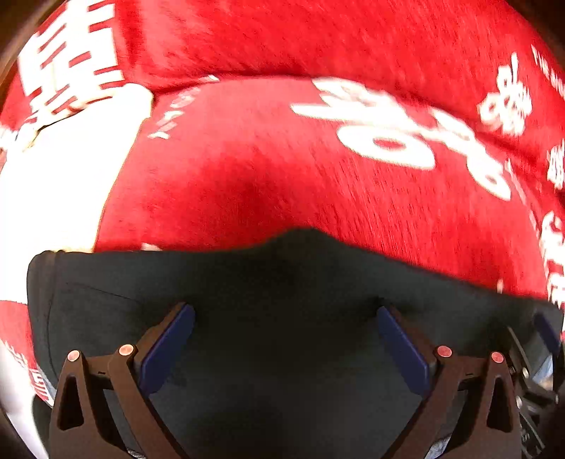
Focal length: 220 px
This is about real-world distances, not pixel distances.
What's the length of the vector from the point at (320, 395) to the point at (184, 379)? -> 7.9 centimeters
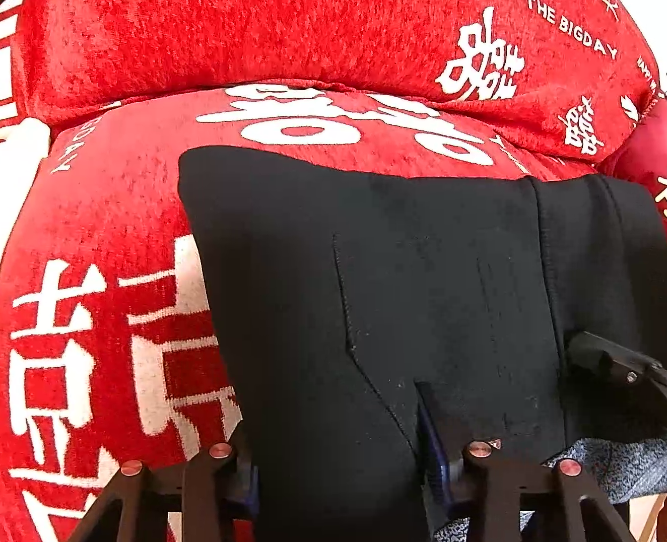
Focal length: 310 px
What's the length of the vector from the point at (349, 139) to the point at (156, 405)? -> 28.5 centimeters
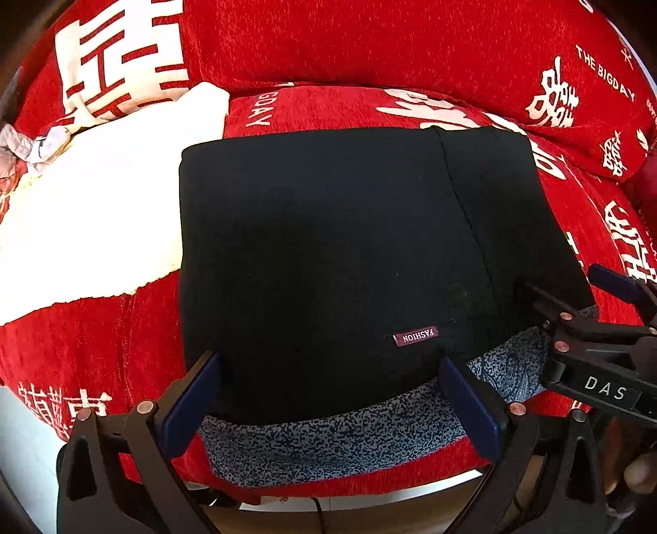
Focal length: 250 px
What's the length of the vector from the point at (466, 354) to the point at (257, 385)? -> 9.3 centimeters
